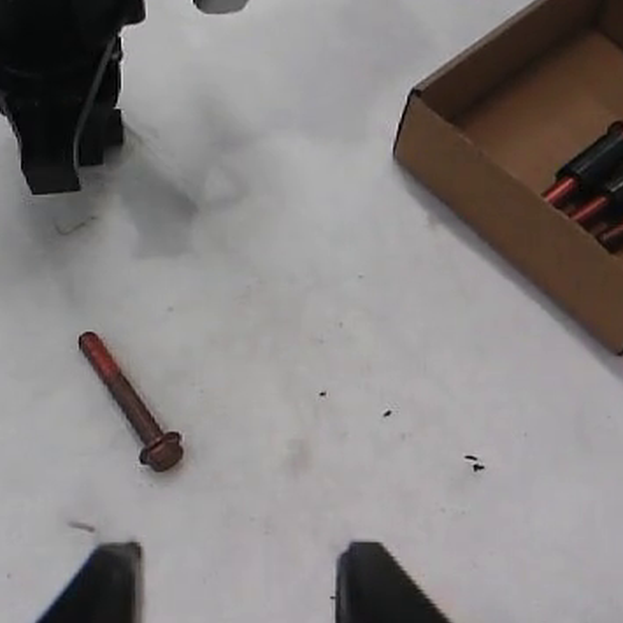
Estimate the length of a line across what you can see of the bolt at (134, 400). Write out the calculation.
Actual span ≈ 6.3 cm
Opposite edges: (104, 344), (171, 468)
Apparent span = √((171 − 104)² + (468 − 344)²) = 141 px
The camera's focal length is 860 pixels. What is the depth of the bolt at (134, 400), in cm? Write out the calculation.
Depth = focal length × actual span ÷ apparent span = 860 × 6.3 ÷ 141 = 38.4 cm
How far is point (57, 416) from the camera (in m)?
0.37
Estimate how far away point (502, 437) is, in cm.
37.4
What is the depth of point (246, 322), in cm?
38.9
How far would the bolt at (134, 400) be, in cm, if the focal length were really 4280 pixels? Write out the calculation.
Depth = focal length × actual span ÷ apparent span = 4280 × 6.3 ÷ 141 = 191.2 cm
